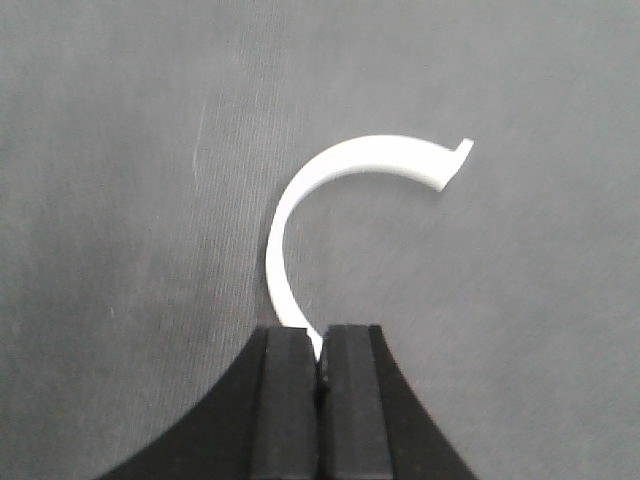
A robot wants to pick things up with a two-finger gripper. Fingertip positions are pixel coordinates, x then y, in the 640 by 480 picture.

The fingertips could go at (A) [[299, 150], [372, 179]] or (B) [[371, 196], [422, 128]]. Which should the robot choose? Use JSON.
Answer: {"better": "B", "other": "slips"}

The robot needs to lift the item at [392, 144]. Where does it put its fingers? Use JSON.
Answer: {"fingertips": [[300, 154], [340, 191]]}

